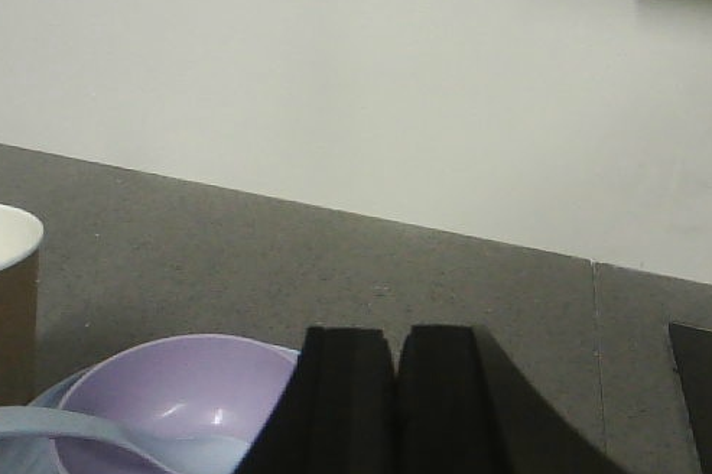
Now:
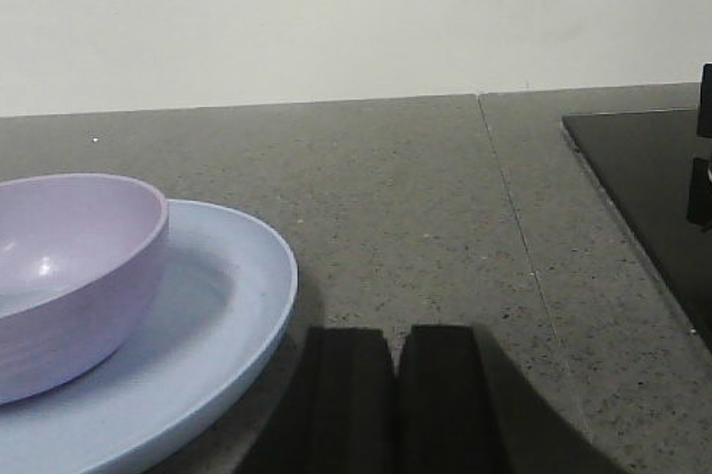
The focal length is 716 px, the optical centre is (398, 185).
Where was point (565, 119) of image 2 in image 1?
[671, 326]
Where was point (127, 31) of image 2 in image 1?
[297, 135]
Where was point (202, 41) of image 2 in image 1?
[358, 157]
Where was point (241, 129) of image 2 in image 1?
[375, 251]
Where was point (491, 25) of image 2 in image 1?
[621, 205]
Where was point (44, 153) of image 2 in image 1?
[208, 237]
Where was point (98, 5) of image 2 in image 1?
[279, 109]
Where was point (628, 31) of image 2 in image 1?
out of view
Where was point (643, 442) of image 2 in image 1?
out of view
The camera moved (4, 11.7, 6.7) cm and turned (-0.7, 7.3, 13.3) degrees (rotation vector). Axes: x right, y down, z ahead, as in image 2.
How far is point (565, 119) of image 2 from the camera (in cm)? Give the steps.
Match in image 1: (671, 326)
Lens distortion: small
Corrected for the turn = (671, 326) rotated by (0.7, -7.3, -13.3) degrees = (594, 258)
Parallax in y = 258 - 119 = 139 px
Pixels from centre = 258 - 185 = 73 px
Depth = (focal length * move down - pixels from centre * move ahead) / parallax = (716 * 11.7 - 73 * 6.7) / 139 = (8377.2 - 489.1) / 139 = 7888.1 / 139 = 56.7 cm
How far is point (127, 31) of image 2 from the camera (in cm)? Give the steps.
Match in image 1: (297, 135)
Lens distortion: small
Corrected for the turn = (297, 135) rotated by (0.7, -7.3, -13.3) degrees = (192, 161)
Parallax in y = 161 - 31 = 130 px
Pixels from centre = 161 - 185 = -24 px
Depth = (focal length * move down - pixels from centre * move ahead) / parallax = (716 * 11.7 - (-24) * 6.7) / 130 = (8377.2 - (-160.8)) / 130 = 8538 / 130 = 65.7 cm
